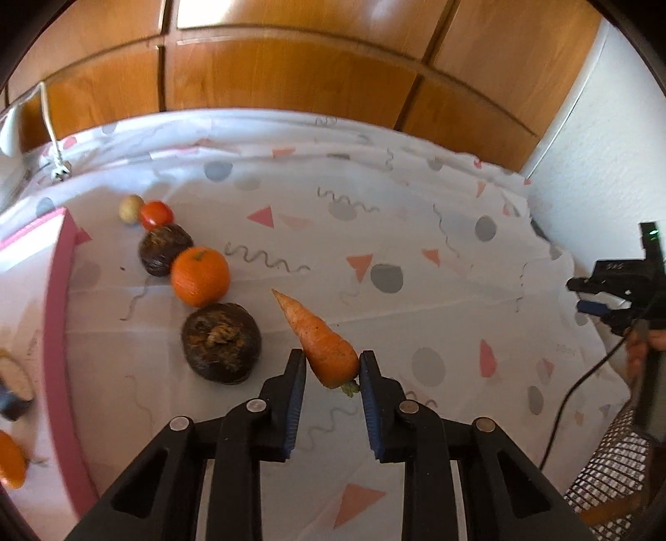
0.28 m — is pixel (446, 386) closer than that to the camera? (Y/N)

Y.

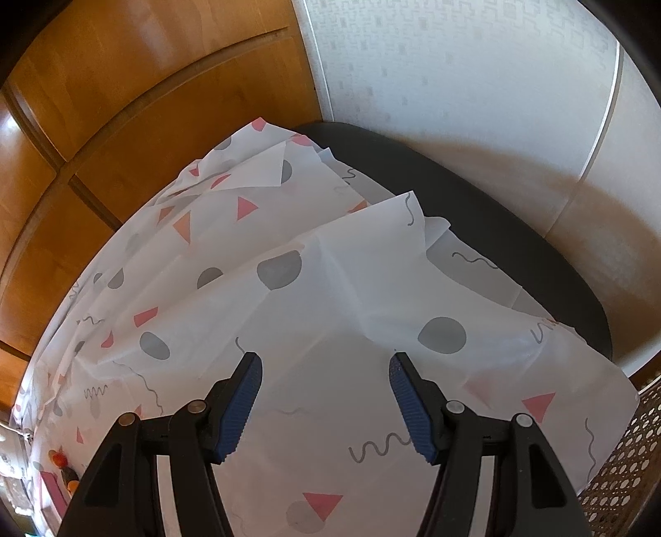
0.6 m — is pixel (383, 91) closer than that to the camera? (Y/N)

Y.

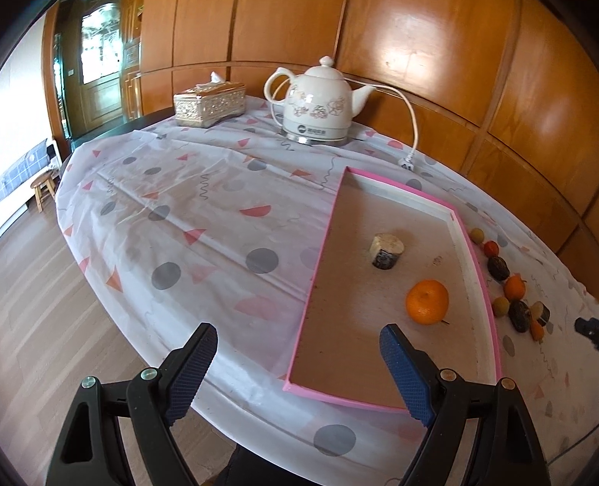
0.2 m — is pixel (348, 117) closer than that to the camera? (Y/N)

N.

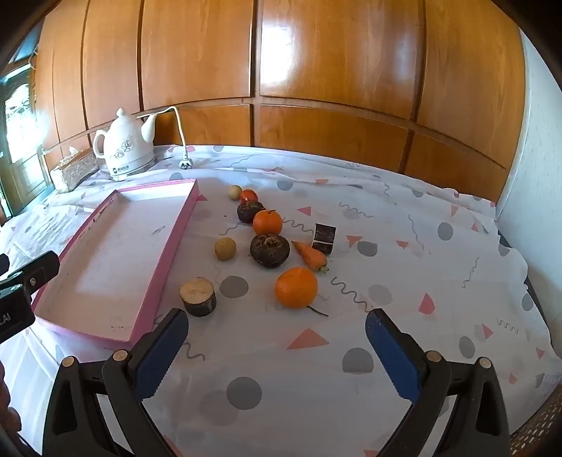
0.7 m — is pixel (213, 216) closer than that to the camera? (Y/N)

Y.

